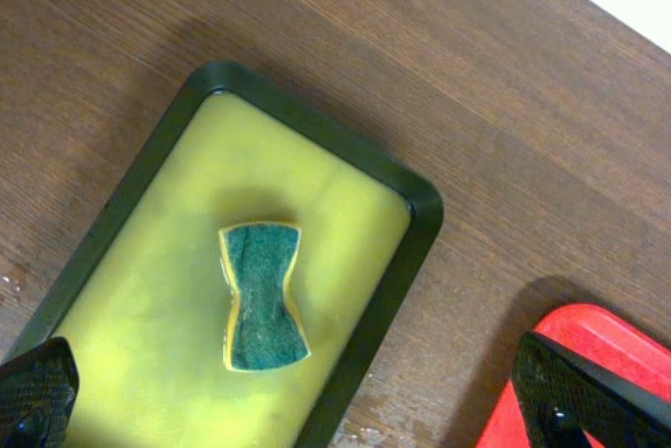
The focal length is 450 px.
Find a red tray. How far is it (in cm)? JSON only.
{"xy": [578, 325], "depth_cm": 34.1}
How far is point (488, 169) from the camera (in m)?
0.350
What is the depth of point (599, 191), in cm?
36.3
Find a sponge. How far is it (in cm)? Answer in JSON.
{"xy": [264, 345], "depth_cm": 27.7}
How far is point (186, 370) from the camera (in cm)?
29.3
